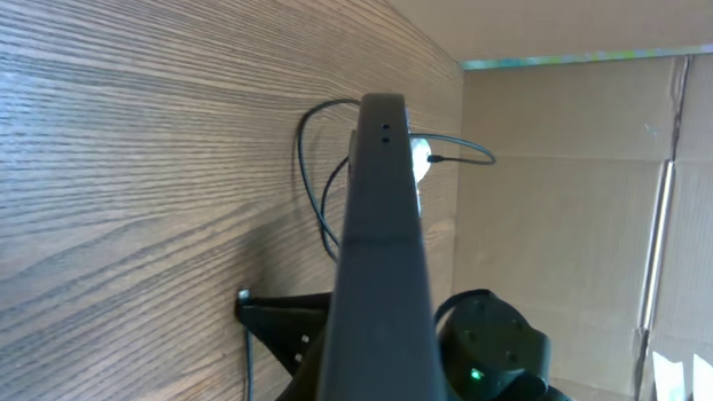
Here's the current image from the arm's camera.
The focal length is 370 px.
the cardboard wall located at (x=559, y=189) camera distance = 90.2 cm
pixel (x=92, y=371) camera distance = 22.1 cm
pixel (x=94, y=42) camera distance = 20.9 cm
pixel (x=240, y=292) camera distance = 32.4 cm
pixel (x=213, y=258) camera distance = 29.6 cm
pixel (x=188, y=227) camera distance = 27.3 cm
